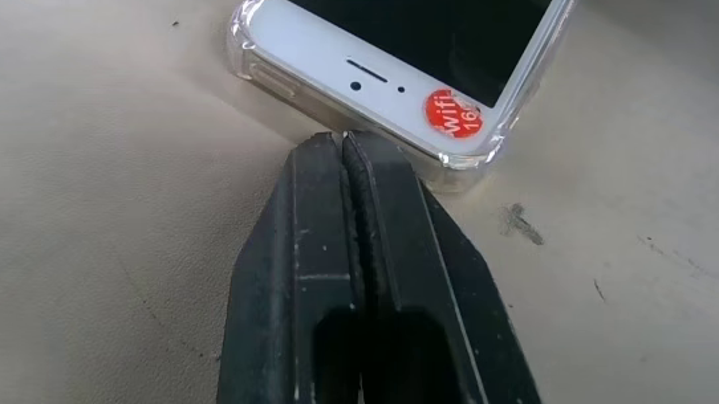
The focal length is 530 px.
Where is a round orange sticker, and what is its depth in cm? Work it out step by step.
Pixel: (451, 115)
Opposite edges: (427, 98), (475, 133)
Size in pixels = √((475 - 427)² + (133 - 98)²) = 59 px
True size ≈ 1.1 cm
Depth = focal length × true size / size in pixels = 530 × 1.1 / 59 = 9.9 cm
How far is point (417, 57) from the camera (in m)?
0.109
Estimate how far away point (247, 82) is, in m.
0.110
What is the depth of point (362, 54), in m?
0.108
